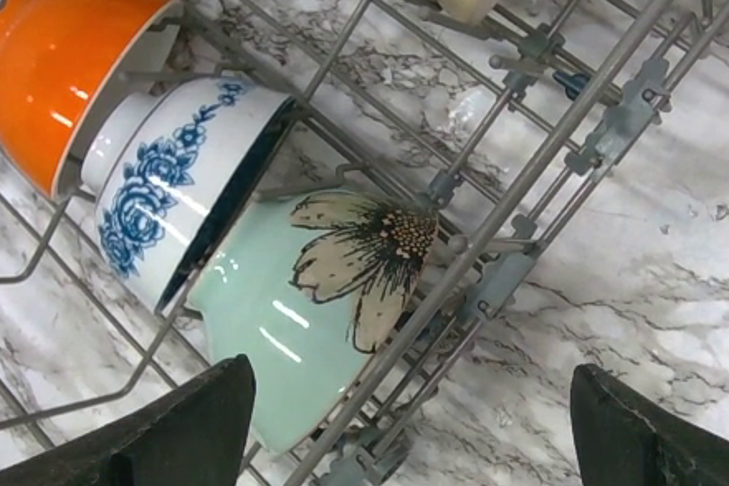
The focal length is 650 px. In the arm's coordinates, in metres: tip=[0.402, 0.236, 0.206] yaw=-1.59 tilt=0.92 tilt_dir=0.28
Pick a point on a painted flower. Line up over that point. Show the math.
Painted flower: pixel (371, 252)
Going straight down, the gripper lands at: (558, 330)
Error right in the picture ≈ -0.044 m
Error up in the picture ≈ 0.034 m
Picture right, in the arm's axes = (cos(yaw), sin(yaw)) = (cos(-1.59), sin(-1.59)) = (-0.019, -1.000)
Picture up, in the arm's axes = (-sin(yaw), cos(yaw)) = (1.000, -0.019)
Move = error right * picture right + error up * picture up = -0.044 * (-0.019, -1.000) + 0.034 * (1.000, -0.019) = (0.035, 0.043) m
Goal = tip + move = (0.402, 0.236) + (0.035, 0.043) = (0.437, 0.279) m
Distance to move = sqrt(0.035^2 + 0.043^2) = 0.055 m
Already lined up (within 0.02 m)? 0.055 >= 0.02, so no
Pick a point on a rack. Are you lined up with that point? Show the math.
Rack: pixel (584, 100)
Going straight down, the gripper lands at: (558, 330)
Error right in the picture ≈ 0.038 m
Error up in the picture ≈ 0.067 m
Picture right, in the arm's axes = (cos(yaw), sin(yaw)) = (cos(-1.59), sin(-1.59)) = (-0.019, -1.000)
Picture up, in the arm's axes = (-sin(yaw), cos(yaw)) = (1.000, -0.019)
Move = error right * picture right + error up * picture up = 0.038 * (-0.019, -1.000) + 0.067 * (1.000, -0.019) = (0.066, -0.039) m
Goal = tip + move = (0.402, 0.236) + (0.066, -0.039) = (0.468, 0.197) m
Distance to move = sqrt(0.066^2 + (-0.039)^2) = 0.077 m
Lined up (within 0.02 m)? 0.077 >= 0.02, so no
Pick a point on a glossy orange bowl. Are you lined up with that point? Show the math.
Glossy orange bowl: pixel (58, 57)
Going straight down, the gripper lands at: (558, 330)
Error right in the picture ≈ -0.186 m
Error up in the picture ≈ 0.122 m
Picture right, in the arm's axes = (cos(yaw), sin(yaw)) = (cos(-1.59), sin(-1.59)) = (-0.019, -1.000)
Picture up, in the arm's axes = (-sin(yaw), cos(yaw)) = (1.000, -0.019)
Move = error right * picture right + error up * picture up = -0.186 * (-0.019, -1.000) + 0.122 * (1.000, -0.019) = (0.126, 0.184) m
Goal = tip + move = (0.402, 0.236) + (0.126, 0.184) = (0.528, 0.420) m
Distance to move = sqrt(0.126^2 + 0.184^2) = 0.223 m
Lined up (within 0.02 m)? 0.223 >= 0.02, so no
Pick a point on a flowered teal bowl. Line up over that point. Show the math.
Flowered teal bowl: pixel (313, 276)
Going straight down, the gripper lands at: (558, 330)
Error right in the picture ≈ -0.060 m
Error up in the picture ≈ 0.026 m
Picture right, in the arm's axes = (cos(yaw), sin(yaw)) = (cos(-1.59), sin(-1.59)) = (-0.019, -1.000)
Picture up, in the arm's axes = (-sin(yaw), cos(yaw)) = (1.000, -0.019)
Move = error right * picture right + error up * picture up = -0.060 * (-0.019, -1.000) + 0.026 * (1.000, -0.019) = (0.027, 0.060) m
Goal = tip + move = (0.402, 0.236) + (0.027, 0.060) = (0.429, 0.296) m
Distance to move = sqrt(0.027^2 + 0.060^2) = 0.066 m
Already lined up (within 0.02 m)? 0.066 >= 0.02, so no
